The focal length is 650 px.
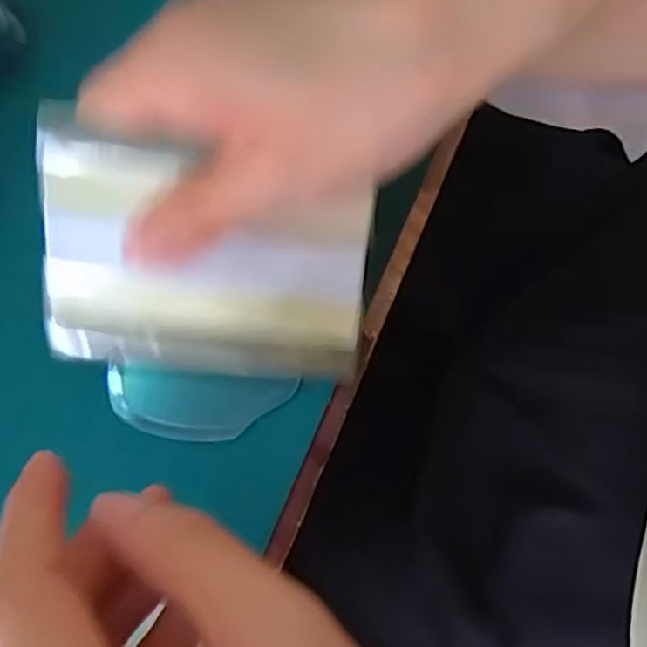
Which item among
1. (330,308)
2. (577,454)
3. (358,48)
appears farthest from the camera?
(577,454)

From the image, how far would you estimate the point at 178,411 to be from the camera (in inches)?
8.95

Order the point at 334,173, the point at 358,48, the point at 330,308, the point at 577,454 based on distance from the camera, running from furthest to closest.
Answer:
the point at 577,454, the point at 330,308, the point at 334,173, the point at 358,48

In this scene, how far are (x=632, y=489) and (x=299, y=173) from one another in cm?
22.5

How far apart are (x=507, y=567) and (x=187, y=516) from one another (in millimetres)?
223

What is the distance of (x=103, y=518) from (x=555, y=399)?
0.239 metres

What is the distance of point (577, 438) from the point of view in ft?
1.039

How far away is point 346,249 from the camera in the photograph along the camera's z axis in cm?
20.3

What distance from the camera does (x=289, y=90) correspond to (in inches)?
6.41

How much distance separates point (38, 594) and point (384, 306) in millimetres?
155

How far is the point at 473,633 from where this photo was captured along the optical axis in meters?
0.371

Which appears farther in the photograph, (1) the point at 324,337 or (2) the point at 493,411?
(2) the point at 493,411

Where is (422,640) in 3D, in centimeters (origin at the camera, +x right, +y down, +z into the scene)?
(5.9, 18.8, 38.8)

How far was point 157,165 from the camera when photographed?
195 mm

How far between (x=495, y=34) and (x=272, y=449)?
14.8 cm

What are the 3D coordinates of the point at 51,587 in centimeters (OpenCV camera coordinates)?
(-5.4, 5.3, 13.1)

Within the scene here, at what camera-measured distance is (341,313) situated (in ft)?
0.706

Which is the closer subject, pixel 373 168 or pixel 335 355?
pixel 373 168

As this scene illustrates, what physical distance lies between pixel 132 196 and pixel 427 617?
0.302m

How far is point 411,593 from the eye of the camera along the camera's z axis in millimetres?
375

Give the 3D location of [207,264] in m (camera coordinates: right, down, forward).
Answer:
(-0.036, -0.018, 0.203)

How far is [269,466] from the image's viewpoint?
0.755 ft

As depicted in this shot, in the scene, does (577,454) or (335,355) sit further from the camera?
(577,454)
